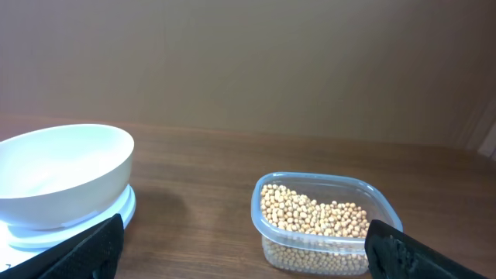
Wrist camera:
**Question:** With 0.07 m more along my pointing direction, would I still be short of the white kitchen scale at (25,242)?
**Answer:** Yes.

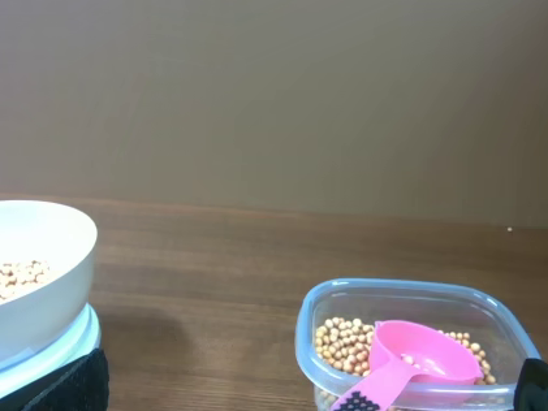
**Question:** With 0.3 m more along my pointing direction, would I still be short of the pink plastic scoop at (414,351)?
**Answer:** No.

